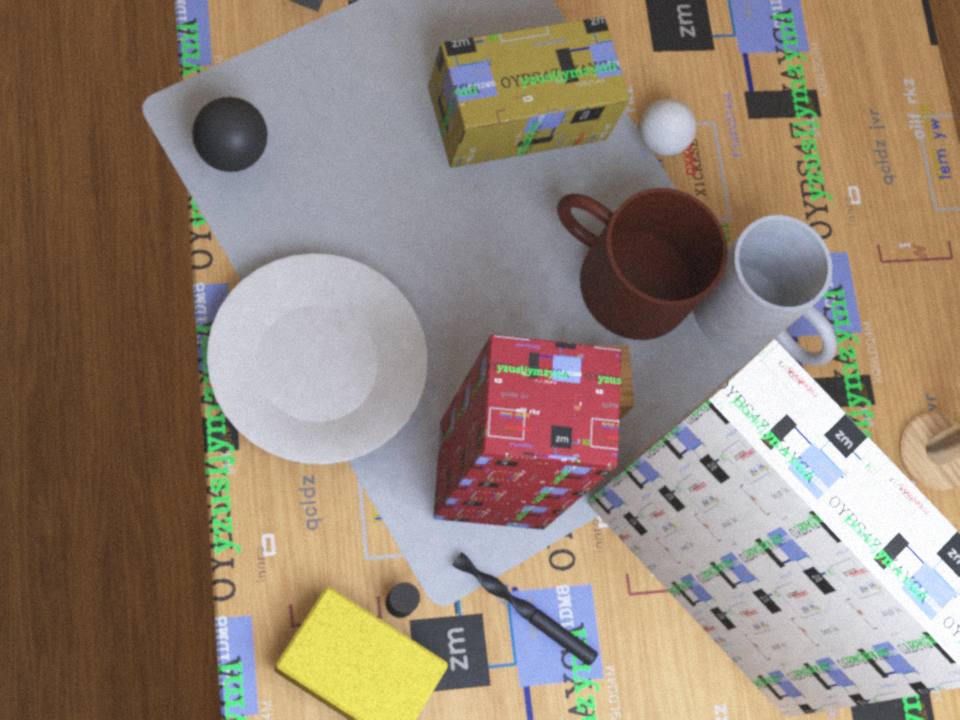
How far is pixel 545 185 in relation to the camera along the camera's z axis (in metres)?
1.12

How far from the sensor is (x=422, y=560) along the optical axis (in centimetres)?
102.8

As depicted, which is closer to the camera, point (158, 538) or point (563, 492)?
point (563, 492)

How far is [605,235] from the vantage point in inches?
40.82

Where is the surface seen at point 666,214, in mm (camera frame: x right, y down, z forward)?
(132, -103, 1083)

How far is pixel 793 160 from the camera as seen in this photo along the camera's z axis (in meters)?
1.16

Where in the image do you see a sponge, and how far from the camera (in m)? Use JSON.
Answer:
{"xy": [359, 663], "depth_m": 0.969}

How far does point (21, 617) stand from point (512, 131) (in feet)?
3.22

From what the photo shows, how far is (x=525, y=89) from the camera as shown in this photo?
3.490 ft

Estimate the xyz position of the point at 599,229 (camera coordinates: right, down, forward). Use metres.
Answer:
(0.087, -0.095, 1.120)

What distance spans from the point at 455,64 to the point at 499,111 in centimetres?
4.5

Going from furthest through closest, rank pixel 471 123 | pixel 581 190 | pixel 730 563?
pixel 581 190 → pixel 471 123 → pixel 730 563

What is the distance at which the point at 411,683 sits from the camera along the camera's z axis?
971 mm

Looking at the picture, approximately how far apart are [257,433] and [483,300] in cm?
19.0

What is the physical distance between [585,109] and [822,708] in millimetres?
433

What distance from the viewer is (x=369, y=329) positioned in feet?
3.49

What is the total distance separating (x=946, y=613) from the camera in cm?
78.6

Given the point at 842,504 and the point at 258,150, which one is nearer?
the point at 842,504

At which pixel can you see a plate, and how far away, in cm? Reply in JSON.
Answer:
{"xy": [317, 358], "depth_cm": 105.2}
